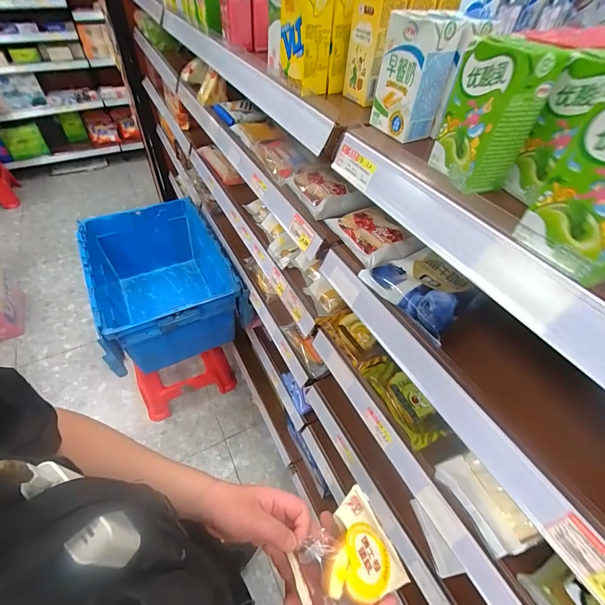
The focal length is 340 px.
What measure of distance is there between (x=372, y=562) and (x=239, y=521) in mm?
166

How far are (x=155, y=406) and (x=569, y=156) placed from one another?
1605mm

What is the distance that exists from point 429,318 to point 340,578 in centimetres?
31.0

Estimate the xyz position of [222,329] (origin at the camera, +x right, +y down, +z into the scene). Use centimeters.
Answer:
(-27.9, 9.3, 117.4)

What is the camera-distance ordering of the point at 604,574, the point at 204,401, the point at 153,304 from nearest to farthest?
1. the point at 604,574
2. the point at 153,304
3. the point at 204,401

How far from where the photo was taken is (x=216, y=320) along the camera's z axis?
109.5cm

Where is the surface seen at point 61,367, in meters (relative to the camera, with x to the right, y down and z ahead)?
(-1.265, 0.340, 1.761)

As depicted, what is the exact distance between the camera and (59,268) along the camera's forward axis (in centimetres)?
231.2

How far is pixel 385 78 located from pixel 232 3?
1.340ft

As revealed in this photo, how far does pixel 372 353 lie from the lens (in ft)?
1.930

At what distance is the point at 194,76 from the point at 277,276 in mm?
725

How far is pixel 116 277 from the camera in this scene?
56.59 inches

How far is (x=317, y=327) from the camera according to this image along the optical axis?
2.252ft

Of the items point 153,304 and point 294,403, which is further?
point 153,304

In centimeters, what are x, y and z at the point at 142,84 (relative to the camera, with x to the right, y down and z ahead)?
(-87.3, -118.5, 182.9)

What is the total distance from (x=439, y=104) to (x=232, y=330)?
0.997 m

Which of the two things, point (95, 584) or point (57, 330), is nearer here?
point (95, 584)

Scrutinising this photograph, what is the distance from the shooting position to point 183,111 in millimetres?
1304

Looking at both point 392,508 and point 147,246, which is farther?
point 147,246

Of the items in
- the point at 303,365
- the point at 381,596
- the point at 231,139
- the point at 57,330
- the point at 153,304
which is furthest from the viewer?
the point at 57,330

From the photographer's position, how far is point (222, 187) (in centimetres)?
109.5

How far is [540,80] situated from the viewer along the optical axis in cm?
24.4

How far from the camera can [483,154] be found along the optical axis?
0.280 m
